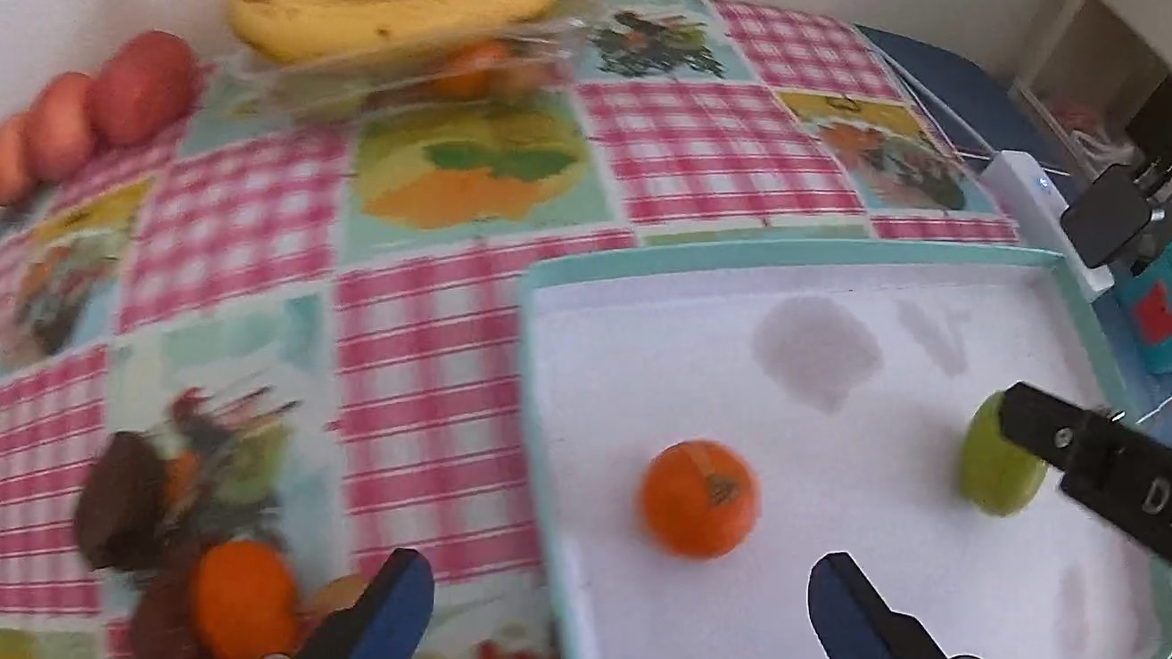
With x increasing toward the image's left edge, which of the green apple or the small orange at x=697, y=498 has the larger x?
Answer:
the small orange
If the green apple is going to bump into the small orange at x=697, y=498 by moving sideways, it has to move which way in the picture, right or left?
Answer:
left
